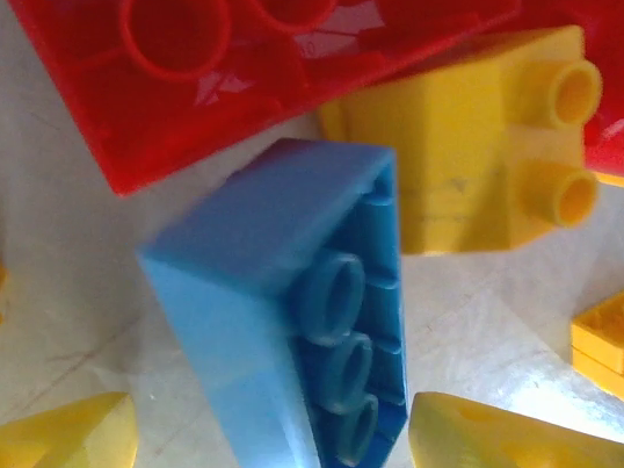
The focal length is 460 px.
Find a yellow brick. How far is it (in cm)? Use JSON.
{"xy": [483, 129], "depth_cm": 6.8}
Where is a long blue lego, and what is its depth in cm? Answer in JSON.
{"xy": [274, 278], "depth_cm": 5.4}
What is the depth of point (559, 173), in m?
0.070
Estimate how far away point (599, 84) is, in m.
0.064
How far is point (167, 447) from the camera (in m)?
0.101
